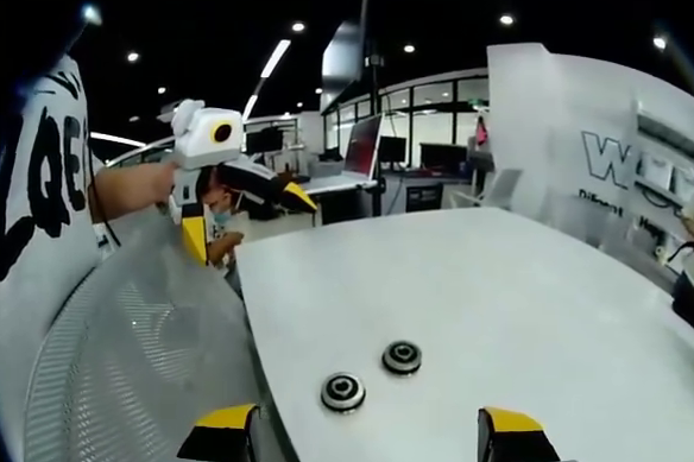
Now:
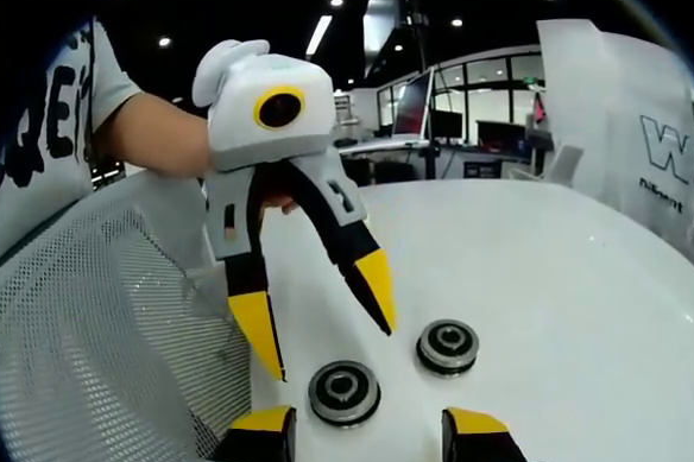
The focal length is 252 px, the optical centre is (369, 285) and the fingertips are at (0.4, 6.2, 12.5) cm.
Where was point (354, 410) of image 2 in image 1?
[351, 400]
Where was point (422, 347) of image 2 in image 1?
[385, 358]
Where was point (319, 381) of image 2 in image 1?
[328, 384]
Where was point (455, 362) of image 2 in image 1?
[408, 367]
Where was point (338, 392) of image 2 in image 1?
[340, 390]
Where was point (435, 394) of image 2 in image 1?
[397, 388]
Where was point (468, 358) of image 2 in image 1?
[415, 363]
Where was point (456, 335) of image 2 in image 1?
[407, 350]
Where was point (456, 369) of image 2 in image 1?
[409, 371]
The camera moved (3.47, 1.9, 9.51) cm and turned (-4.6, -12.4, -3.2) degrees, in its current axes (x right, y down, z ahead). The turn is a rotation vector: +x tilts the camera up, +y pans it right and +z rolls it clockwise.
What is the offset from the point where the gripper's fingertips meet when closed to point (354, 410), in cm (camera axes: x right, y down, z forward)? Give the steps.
In image 1: (351, 400)
Lens distortion: small
With the camera's turn undone = (351, 400) rotated by (4.6, 12.4, 3.2) degrees = (400, 377)
Shift in x = 400 - 354 = 46 px
Pixels from centre = 400 - 369 = 31 px
Depth = (focal length * move right - pixels from centre * move ahead) / shift = (252 * 3.47 - 31 * 9.51) / 46 = (874.44 - 294.81) / 46 = 579.63 / 46 = 12.6 cm
Right of the camera ≈ -0.8 cm
Down from the camera ≈ 6.8 cm
Offset = (right, down, depth) - fingertips = (-0.8, 6.8, 12.6) - (0.4, 6.2, 12.5) = (-1.2, 0.6, 0.1) cm
If I closed now, would that point be between the fingertips? yes
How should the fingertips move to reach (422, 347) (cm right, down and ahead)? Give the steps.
In image 1: (385, 358)
Lens distortion: too large to triangulate
Depth ≈ 16.4 cm
Right of the camera ≈ 3.6 cm
Down from the camera ≈ 4.2 cm
Offset = (right, down, depth) - fingertips = (3.6, 4.2, 16.4) - (0.4, 6.2, 12.5) = (3.2, -2.0, 3.9) cm
If I closed now, would that point be between the fingertips? no
